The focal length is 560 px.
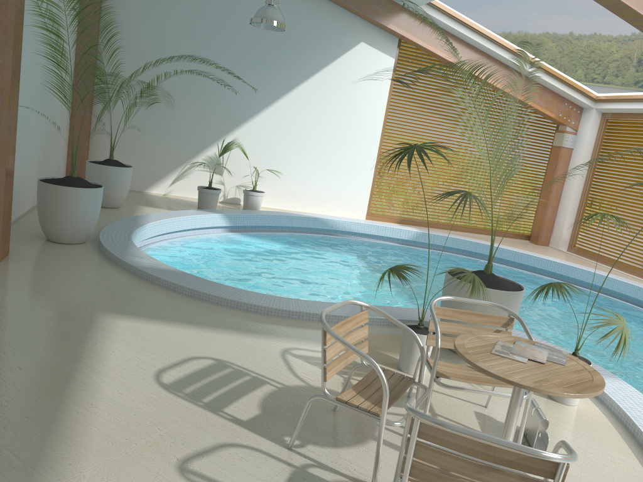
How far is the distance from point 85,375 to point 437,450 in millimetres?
2220

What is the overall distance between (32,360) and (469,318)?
8.87 feet

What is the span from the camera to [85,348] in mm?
3644

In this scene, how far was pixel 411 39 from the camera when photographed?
10612mm

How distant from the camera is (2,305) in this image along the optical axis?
409 cm

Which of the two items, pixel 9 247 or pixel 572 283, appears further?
pixel 572 283

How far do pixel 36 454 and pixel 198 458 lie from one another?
0.72 metres

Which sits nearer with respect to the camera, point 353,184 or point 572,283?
point 572,283

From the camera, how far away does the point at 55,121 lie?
8278 mm

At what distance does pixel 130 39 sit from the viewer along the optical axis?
31.8 feet

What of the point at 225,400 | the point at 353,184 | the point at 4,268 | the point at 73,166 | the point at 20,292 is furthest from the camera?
the point at 353,184

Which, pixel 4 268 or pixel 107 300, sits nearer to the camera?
pixel 107 300

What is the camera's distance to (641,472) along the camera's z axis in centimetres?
327

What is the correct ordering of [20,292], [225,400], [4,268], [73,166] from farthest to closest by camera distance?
[73,166] > [4,268] > [20,292] > [225,400]

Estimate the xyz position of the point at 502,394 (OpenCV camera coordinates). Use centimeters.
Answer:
(103, 87, 317)

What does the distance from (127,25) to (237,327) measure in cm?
732

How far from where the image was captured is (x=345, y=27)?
10.6m

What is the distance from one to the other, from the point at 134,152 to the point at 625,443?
8.93 meters

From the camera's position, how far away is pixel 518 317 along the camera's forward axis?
352cm

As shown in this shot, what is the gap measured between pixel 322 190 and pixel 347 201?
58cm

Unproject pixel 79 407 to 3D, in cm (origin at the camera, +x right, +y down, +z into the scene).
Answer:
(-128, 88, 294)

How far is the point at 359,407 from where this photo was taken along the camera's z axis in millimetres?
2694

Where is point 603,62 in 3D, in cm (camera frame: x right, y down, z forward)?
(812, -514, 1601)
